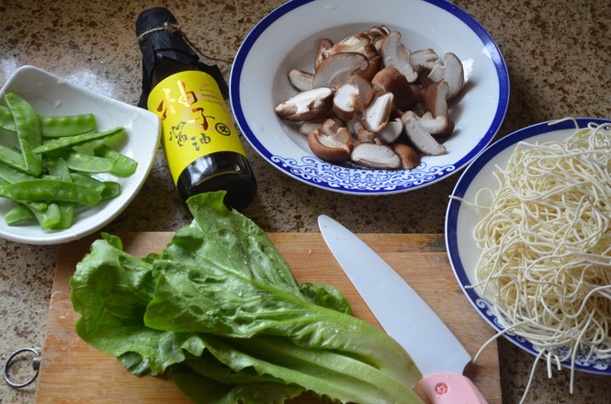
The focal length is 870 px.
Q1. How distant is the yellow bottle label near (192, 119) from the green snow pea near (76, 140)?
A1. 86 millimetres

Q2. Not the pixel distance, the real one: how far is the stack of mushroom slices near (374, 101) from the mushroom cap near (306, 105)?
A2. 51 millimetres

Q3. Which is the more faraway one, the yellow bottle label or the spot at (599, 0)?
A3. The spot at (599, 0)

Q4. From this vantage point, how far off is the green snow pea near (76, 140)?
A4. 627 millimetres

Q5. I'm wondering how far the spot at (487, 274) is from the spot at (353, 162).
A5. 130 millimetres

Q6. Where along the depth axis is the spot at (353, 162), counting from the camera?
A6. 640 millimetres

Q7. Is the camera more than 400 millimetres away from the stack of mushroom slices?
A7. Yes

